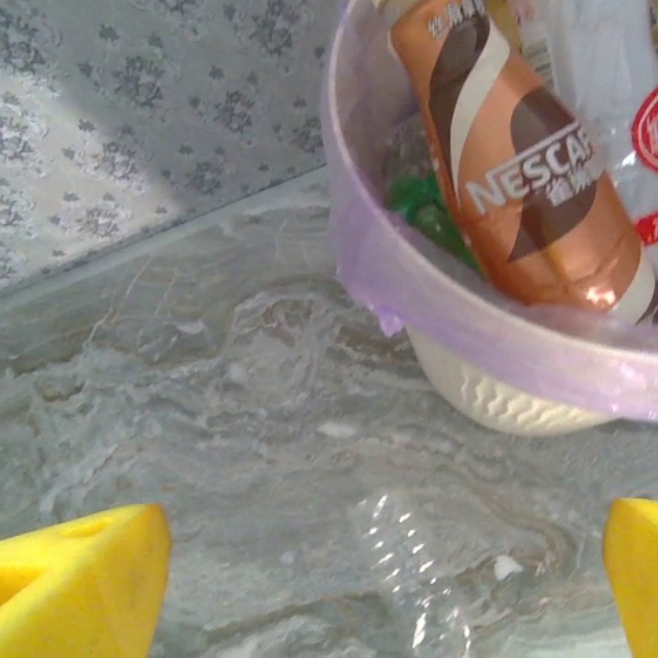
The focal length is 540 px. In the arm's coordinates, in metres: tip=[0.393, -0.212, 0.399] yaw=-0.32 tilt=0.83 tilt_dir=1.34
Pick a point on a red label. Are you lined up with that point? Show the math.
Red label: at (651, 136)
Where the gripper would land if it went straight down: (431, 543)
Gap right in the image ≈ 0.099 m
Gap up in the image ≈ 0.149 m
Image right, in the arm's axes = (cos(yaw), sin(yaw)) = (cos(-0.32), sin(-0.32)) = (0.949, -0.315)
Image up, in the arm's axes = (-sin(yaw), cos(yaw)) = (0.315, 0.949)
Move = gap right × image right + gap up × image up = 0.099 × (0.949, -0.315) + 0.149 × (0.315, 0.949) = (0.141, 0.110) m
New position = tip + move = (0.393, -0.212) + (0.141, 0.110) = (0.534, -0.102) m
Length of the move = √(0.141² + 0.110²) = 0.179 m
Lined up (within 0.02 m)? 0.179 ≥ 0.02, so no
